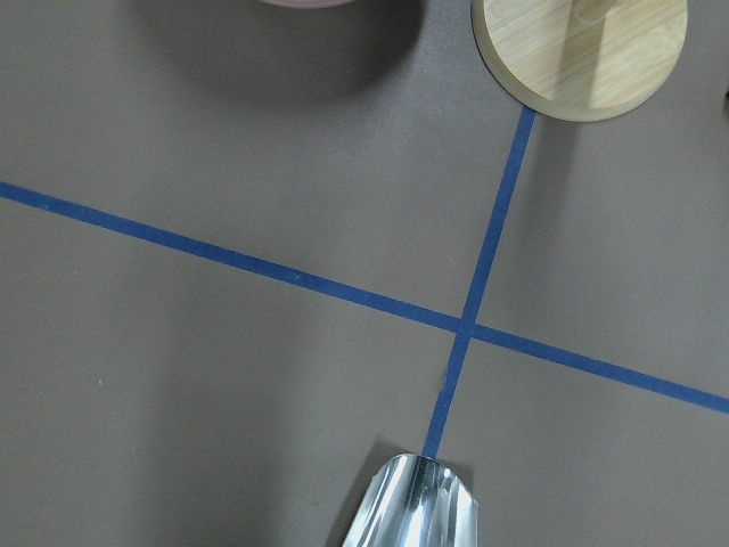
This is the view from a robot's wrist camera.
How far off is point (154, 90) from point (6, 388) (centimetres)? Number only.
21.6
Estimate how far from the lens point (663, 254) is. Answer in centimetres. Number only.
36.7
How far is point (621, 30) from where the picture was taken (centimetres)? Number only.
35.8
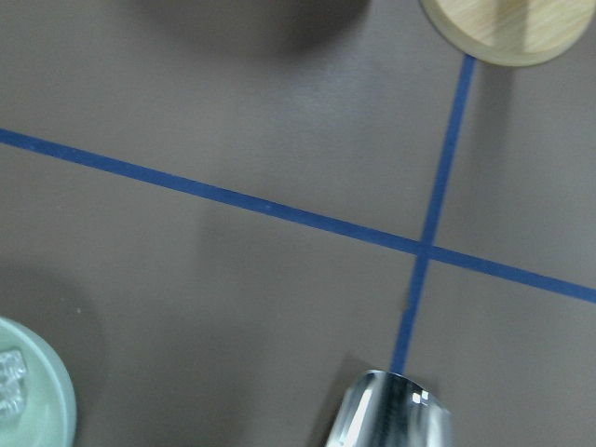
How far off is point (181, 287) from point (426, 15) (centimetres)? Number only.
28.2
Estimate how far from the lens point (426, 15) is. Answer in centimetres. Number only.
34.2
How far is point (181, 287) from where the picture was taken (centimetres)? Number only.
29.7
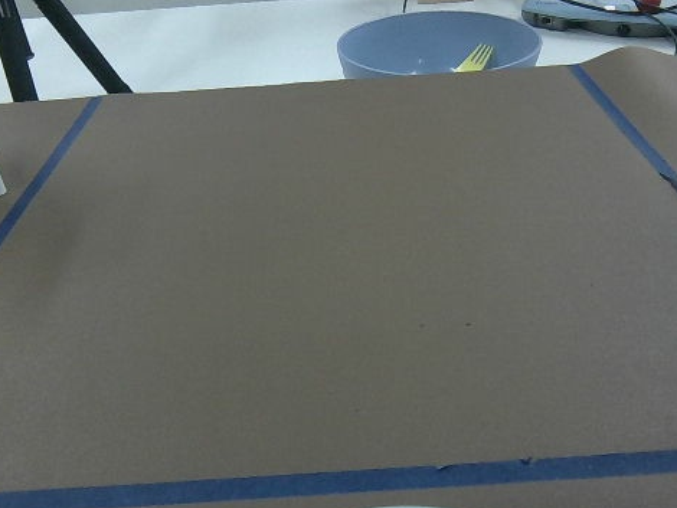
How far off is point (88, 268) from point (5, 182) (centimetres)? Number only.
13.8
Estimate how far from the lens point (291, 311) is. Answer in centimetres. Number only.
32.4
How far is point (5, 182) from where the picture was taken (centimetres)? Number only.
45.5
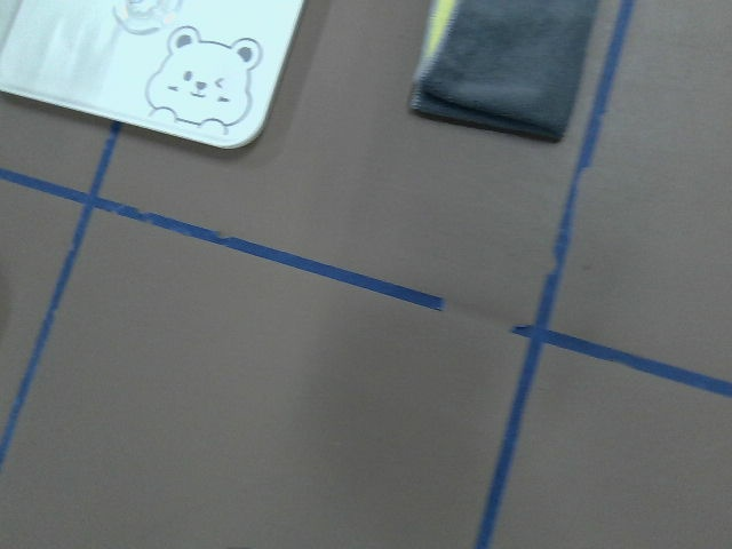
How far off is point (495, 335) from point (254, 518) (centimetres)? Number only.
23.1
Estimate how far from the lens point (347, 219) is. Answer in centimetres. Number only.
42.9
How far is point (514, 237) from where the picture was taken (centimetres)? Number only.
40.2
